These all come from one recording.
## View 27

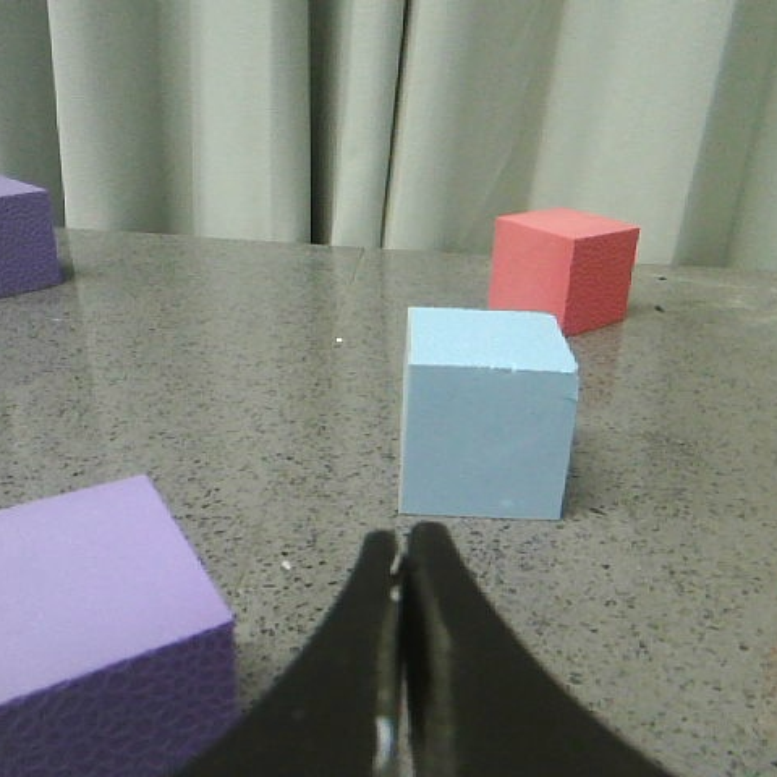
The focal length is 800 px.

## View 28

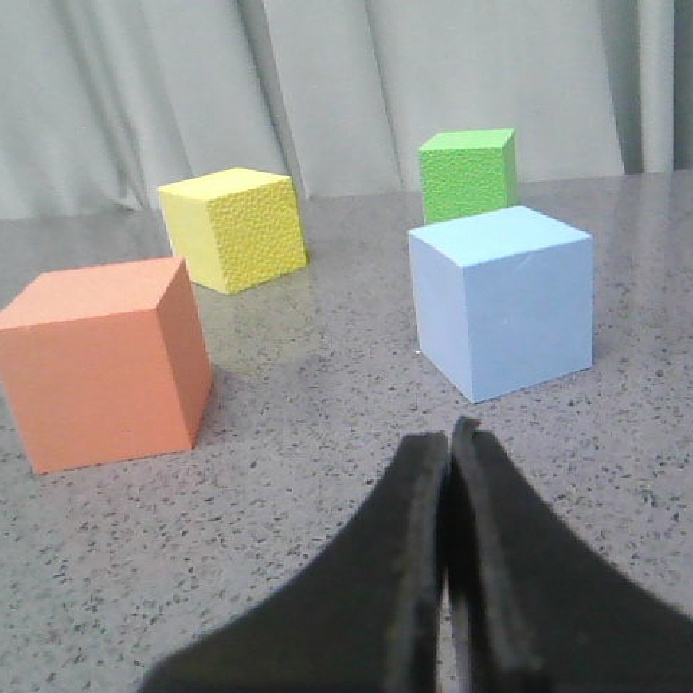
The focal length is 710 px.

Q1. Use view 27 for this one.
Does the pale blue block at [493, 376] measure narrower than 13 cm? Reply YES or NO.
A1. YES.

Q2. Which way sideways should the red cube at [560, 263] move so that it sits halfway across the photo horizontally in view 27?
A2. left

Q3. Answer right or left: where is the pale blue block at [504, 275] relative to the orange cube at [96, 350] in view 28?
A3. right

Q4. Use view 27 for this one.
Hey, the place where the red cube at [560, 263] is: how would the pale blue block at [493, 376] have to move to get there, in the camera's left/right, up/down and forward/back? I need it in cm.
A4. 6 to the right, 6 up and 18 forward

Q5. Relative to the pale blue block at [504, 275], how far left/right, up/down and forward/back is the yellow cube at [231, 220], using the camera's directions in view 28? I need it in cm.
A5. 15 to the left, 4 up and 15 forward

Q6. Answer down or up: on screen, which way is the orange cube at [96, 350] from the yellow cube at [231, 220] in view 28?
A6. down

